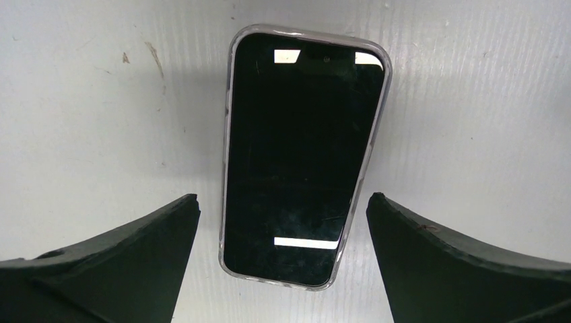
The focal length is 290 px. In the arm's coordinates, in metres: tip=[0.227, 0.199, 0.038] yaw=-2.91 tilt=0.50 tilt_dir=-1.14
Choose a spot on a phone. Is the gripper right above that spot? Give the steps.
Phone: at (310, 77)
Spot straight below the gripper: (287, 184)
Offset right in the image ≈ 0.011 m
Offset up in the image ≈ 0.059 m
Image right, in the arm's axes = (cos(yaw), sin(yaw)) = (cos(-2.91), sin(-2.91)) = (-0.973, -0.230)
Image up, in the arm's axes = (-sin(yaw), cos(yaw)) = (0.230, -0.973)
Move = offset right × image right + offset up × image up = 0.011 × (-0.973, -0.230) + 0.059 × (0.230, -0.973) = (0.003, -0.060) m
Target = tip + move = (0.227, 0.199) + (0.003, -0.060) = (0.230, 0.139) m
Length of the move = √(0.003² + (-0.060)²) = 0.060 m
Lined up (within 0.02 m)? 0.060 ≥ 0.02, so no
